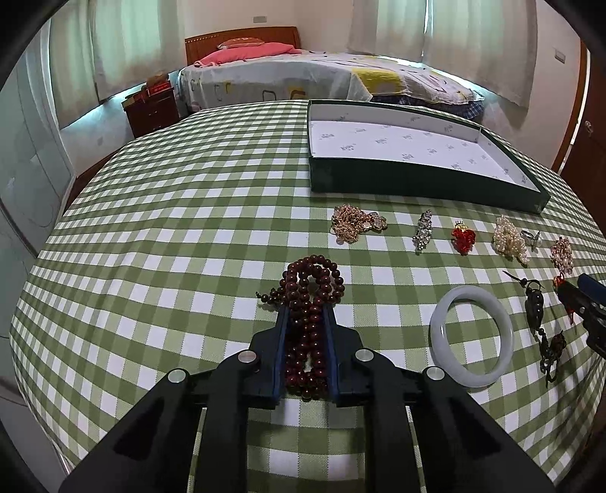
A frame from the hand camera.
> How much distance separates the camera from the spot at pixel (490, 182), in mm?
around 175 mm
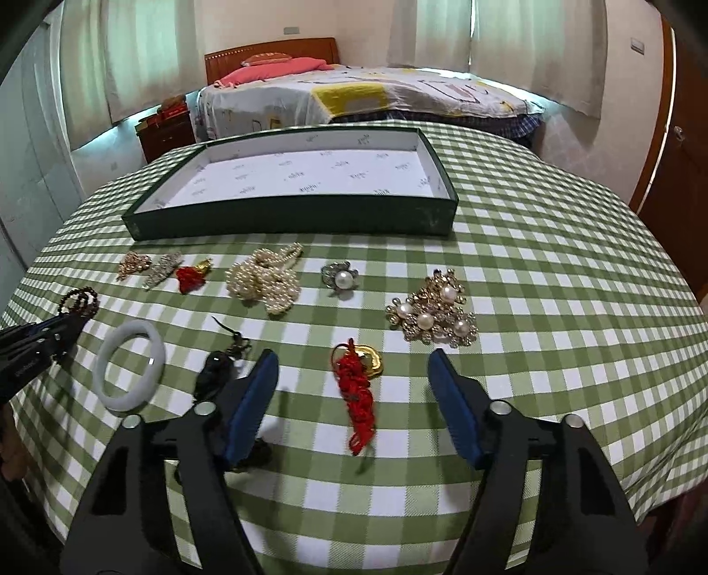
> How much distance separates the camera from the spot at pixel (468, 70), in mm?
around 1283 mm
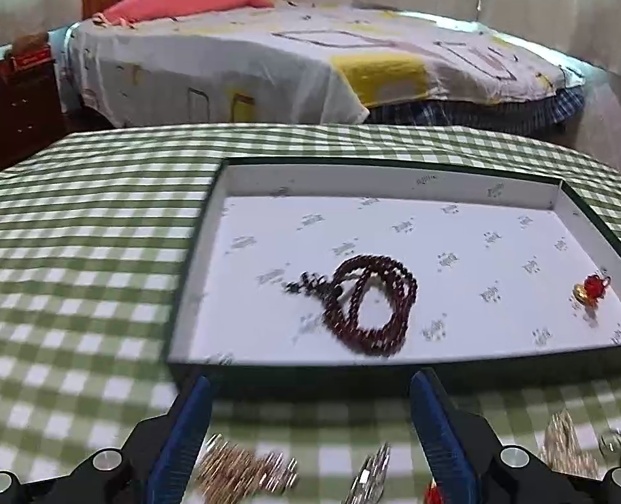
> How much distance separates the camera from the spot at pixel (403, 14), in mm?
around 1790 mm
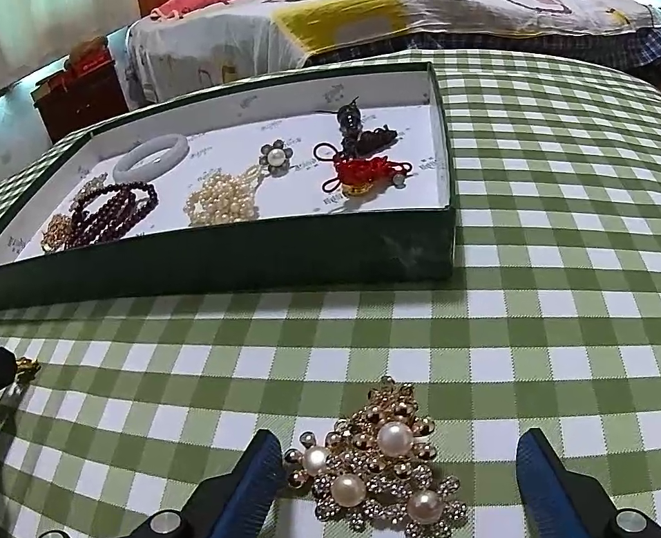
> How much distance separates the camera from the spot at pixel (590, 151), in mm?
around 241 mm
